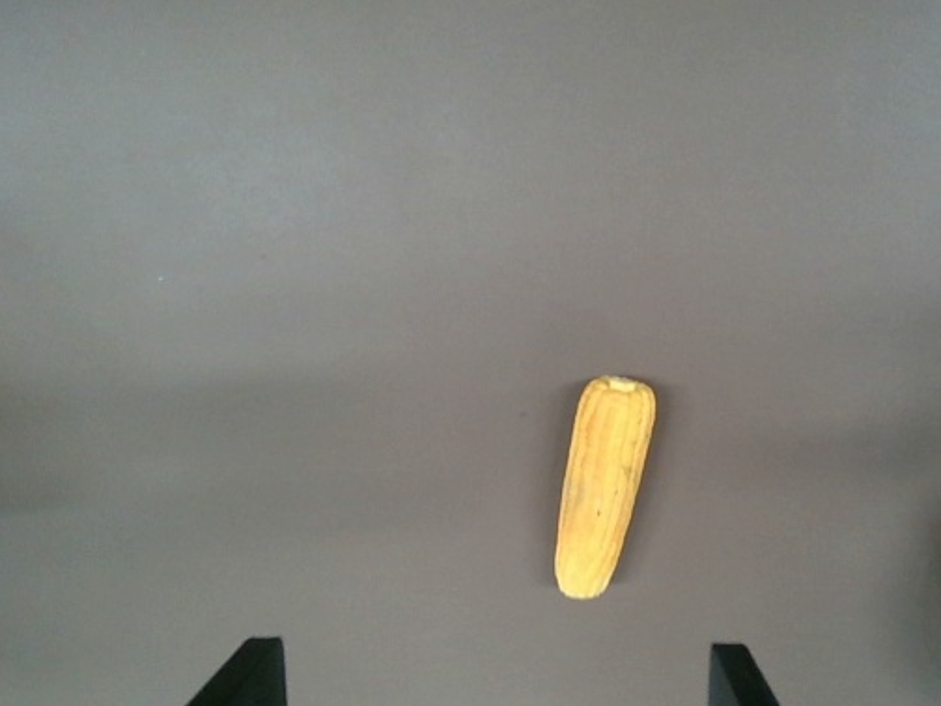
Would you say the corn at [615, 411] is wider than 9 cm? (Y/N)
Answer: N
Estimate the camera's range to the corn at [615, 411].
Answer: About 0.452 m from the camera.
